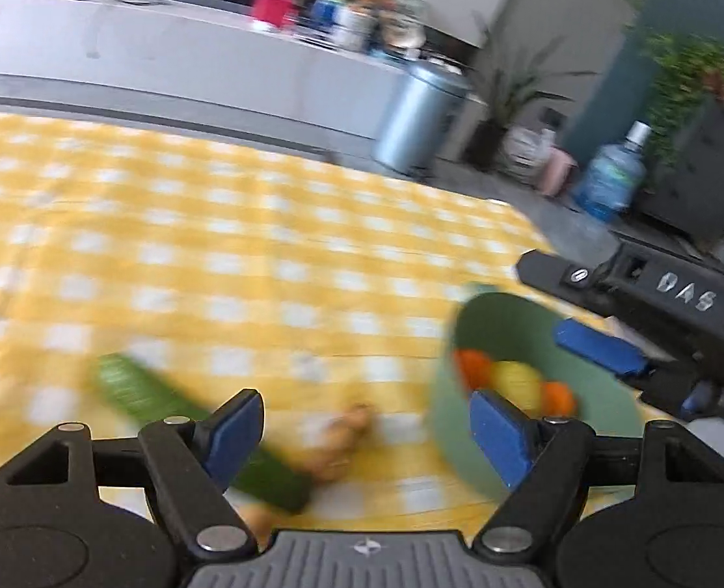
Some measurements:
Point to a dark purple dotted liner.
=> Not in frame.
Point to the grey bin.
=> 415,120
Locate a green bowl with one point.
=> 453,400
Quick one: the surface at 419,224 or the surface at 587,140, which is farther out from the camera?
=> The surface at 587,140.
